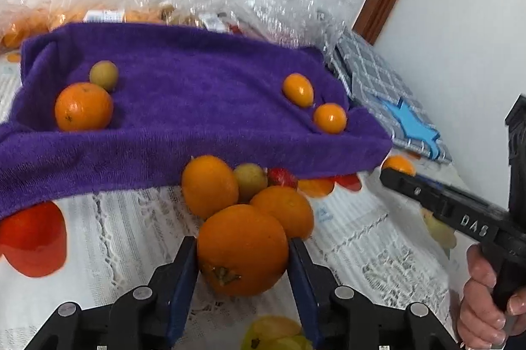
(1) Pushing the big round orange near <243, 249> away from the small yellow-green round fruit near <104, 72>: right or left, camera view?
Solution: right
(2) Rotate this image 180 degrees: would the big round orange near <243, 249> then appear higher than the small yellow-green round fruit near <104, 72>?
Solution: yes
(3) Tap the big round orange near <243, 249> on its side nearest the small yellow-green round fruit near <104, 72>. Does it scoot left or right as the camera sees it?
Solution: right
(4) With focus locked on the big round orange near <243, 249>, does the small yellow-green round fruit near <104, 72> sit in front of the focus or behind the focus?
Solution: behind the focus
